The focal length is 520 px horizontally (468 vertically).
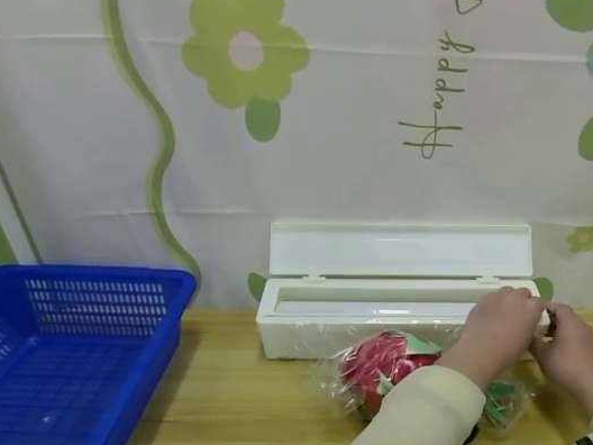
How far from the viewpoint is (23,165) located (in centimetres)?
68.5

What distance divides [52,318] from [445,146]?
1.791 feet

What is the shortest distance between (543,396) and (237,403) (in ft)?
1.156

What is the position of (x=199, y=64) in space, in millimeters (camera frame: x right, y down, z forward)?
(-96, -177, 590)

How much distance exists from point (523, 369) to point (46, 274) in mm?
597

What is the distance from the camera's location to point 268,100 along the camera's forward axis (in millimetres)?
605

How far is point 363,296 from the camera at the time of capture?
0.659 metres

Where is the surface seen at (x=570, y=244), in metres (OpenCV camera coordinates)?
(0.364, 0.029, 0.653)

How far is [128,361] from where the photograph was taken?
0.664 metres

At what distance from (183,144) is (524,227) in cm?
43.2

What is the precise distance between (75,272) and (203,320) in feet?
0.557

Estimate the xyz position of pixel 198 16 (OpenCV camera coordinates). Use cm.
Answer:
(-9.2, -21.9, 56.5)

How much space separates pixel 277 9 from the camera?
555 mm

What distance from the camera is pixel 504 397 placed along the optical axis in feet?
1.761

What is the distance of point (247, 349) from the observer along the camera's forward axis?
0.671 meters

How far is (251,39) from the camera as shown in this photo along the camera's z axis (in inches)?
22.55

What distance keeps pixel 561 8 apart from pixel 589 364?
0.391 metres

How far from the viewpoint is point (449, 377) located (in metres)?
0.400
